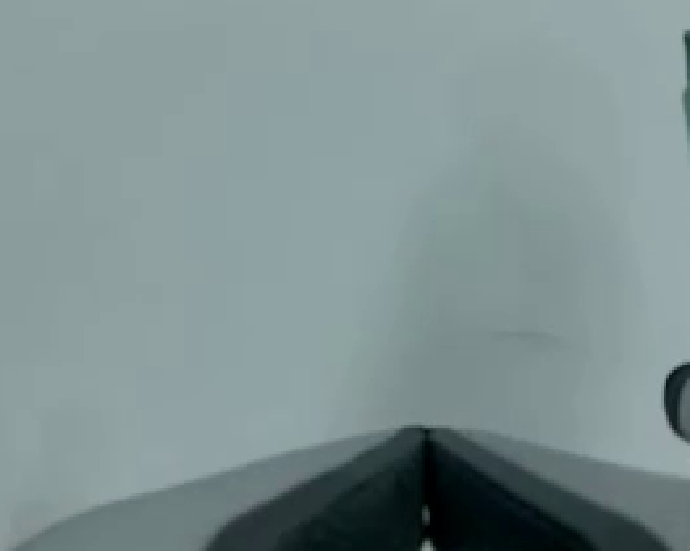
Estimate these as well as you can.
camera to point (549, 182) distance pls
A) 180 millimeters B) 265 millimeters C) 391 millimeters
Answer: C
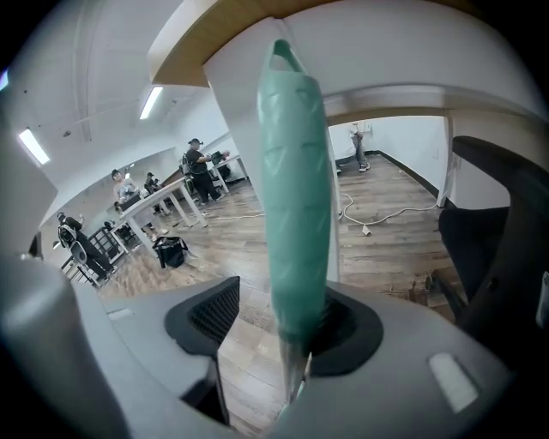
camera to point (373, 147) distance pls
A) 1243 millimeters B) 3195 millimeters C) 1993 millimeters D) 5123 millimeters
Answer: C
